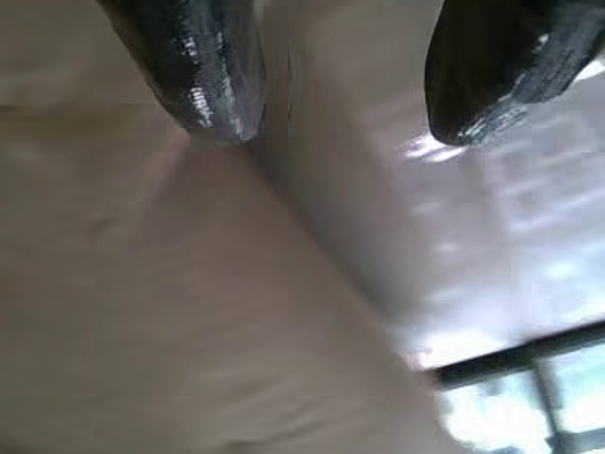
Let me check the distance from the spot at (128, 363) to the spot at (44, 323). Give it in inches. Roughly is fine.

5

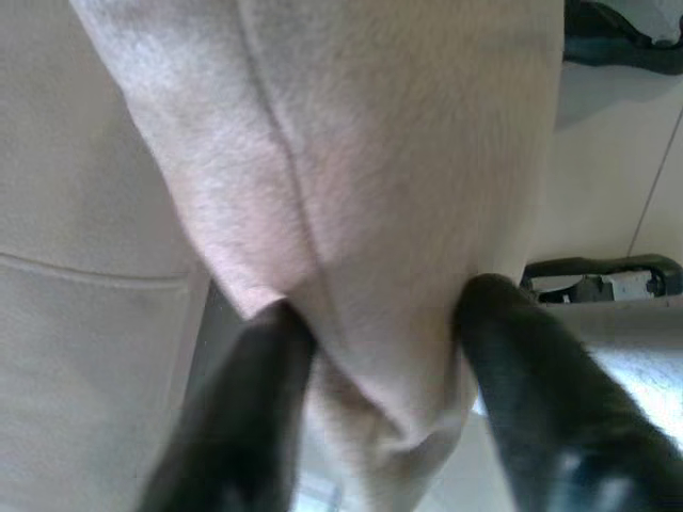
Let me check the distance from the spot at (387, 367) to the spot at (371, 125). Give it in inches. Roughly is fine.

2

